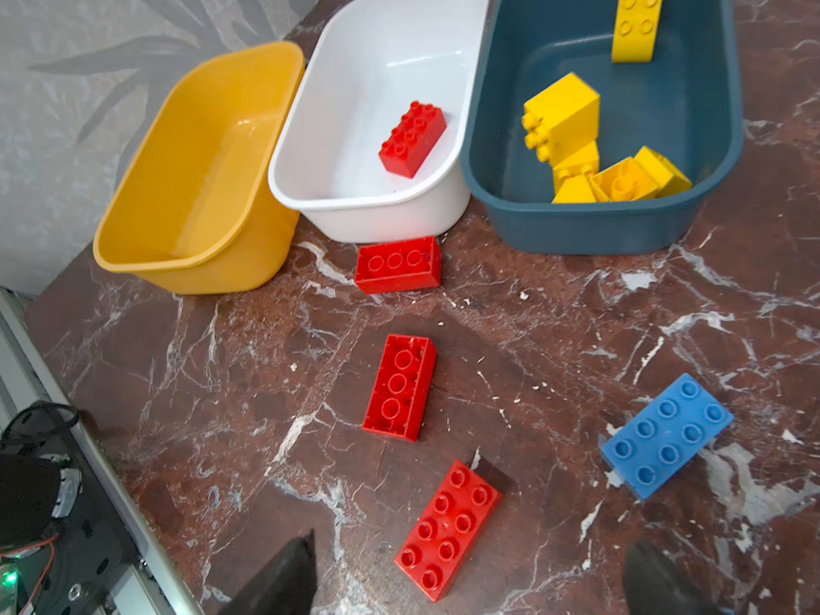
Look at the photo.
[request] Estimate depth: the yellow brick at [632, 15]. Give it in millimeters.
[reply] 316mm.
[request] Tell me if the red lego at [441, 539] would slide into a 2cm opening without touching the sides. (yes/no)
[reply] No.
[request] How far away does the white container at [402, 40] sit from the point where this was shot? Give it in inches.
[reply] 16.2in.
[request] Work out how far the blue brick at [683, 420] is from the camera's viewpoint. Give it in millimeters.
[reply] 214mm.
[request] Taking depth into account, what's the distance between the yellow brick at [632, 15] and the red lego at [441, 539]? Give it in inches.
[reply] 15.3in.
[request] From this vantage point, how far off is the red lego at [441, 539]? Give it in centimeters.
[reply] 22.3cm.
